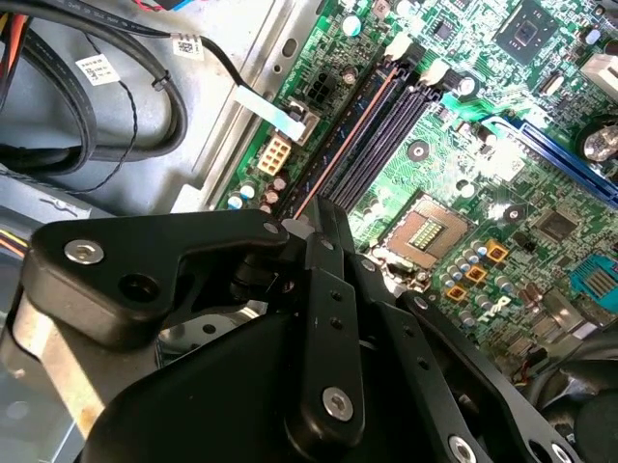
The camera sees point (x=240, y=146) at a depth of 21.4 cm.
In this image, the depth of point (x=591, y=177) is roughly 20.9 cm.
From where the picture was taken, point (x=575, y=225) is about 23.2 cm away.
